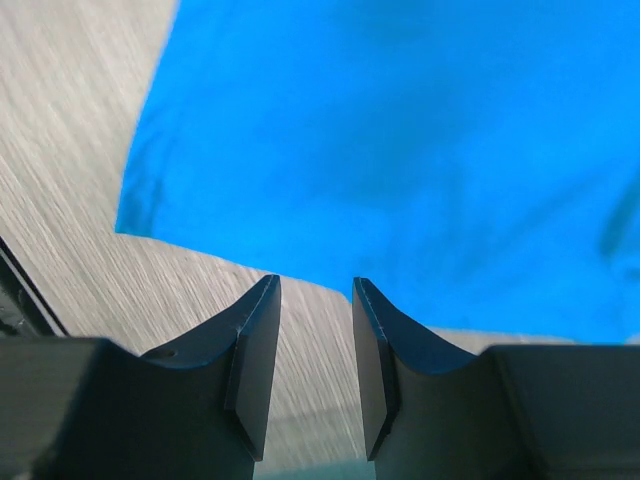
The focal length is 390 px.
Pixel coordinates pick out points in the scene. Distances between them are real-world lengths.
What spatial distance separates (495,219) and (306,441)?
0.215 metres

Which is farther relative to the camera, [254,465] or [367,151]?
[367,151]

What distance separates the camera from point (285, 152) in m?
0.202

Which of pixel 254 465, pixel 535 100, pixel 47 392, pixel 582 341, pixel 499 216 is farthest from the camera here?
pixel 582 341

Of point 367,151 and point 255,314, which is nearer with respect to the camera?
point 255,314

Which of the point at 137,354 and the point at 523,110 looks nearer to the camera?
the point at 523,110

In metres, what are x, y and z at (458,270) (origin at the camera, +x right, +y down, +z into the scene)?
(0.082, 0.018, 0.234)

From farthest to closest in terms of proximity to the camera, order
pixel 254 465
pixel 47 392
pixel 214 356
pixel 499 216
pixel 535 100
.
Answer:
pixel 499 216 → pixel 535 100 → pixel 254 465 → pixel 214 356 → pixel 47 392

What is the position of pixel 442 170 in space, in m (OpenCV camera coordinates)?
(0.064, -0.037, 0.207)

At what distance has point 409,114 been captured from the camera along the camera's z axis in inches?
7.65

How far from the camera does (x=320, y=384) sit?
274 mm

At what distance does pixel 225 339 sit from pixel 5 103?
0.193 meters

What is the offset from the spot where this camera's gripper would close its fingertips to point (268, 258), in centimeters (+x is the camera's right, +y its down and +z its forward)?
(-2.8, -0.7, 7.9)

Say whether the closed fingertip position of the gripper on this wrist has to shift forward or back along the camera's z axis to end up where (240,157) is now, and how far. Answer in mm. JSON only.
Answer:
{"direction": "forward", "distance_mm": 53}

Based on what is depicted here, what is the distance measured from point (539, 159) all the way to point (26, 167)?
0.889 ft

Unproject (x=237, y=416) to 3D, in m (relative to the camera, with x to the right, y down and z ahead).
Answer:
(-0.016, 0.034, 0.076)

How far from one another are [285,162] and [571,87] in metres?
0.146

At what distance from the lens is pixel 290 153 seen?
202 mm

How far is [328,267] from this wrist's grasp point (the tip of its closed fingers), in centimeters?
8.3

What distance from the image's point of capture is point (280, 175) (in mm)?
207

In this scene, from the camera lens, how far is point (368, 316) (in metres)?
0.102

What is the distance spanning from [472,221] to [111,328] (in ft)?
0.764

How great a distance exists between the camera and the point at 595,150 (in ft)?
0.667

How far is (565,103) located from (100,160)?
0.239 m

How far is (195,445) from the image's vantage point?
0.061 m

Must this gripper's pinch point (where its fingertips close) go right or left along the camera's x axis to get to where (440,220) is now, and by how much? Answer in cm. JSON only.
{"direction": "right", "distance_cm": 7.0}

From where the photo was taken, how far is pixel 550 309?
246 mm
